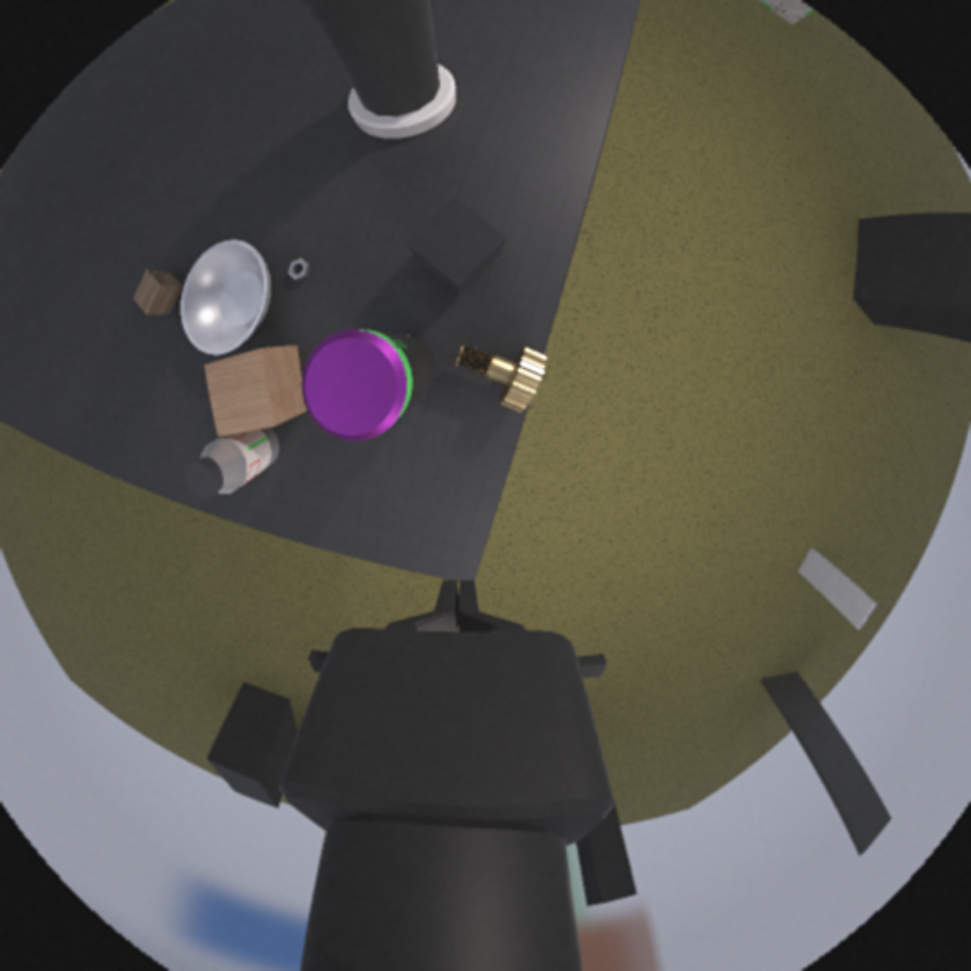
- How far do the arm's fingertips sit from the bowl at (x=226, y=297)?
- 31.8 cm.
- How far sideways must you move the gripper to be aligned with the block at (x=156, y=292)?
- Left by 28.6 cm.
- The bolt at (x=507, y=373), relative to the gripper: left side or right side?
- Right.
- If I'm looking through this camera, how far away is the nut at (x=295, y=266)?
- 22.9 cm.
